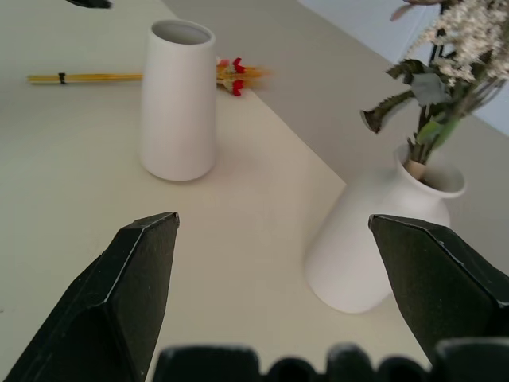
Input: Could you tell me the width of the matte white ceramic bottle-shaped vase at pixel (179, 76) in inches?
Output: about 2.6 in
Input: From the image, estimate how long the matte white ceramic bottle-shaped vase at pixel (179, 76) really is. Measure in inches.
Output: about 5.8 in
